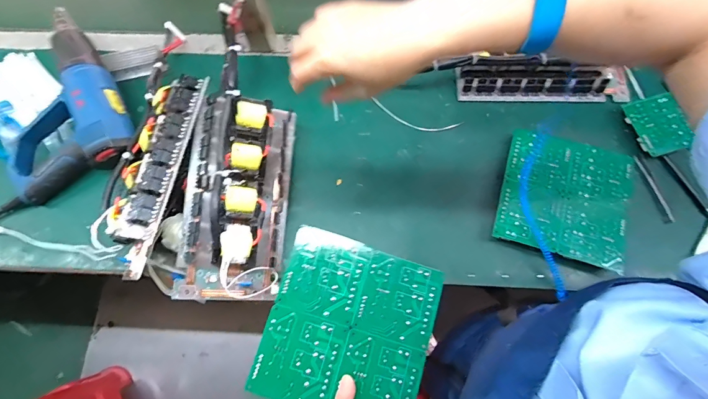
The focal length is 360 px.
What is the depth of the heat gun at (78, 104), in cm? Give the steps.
Edge pixels: (65, 8), (1, 216)
True span ~ 35.0 cm
Span in pixels = sqrt((65 - 1)**2 + (216 - 8)**2) = 218 px
Distance from the camera = focal length * true span / span in pixels = 360 * 35.0 / 218 = 57.8 cm
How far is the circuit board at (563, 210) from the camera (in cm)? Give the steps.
Edge pixels: (501, 184), (626, 216)
True span ~ 19.8 cm
Span in pixels = sqrt((626 - 501)**2 + (216 - 184)**2) = 129 px
Distance from the camera = focal length * true span / span in pixels = 360 * 19.8 / 129 = 55.3 cm
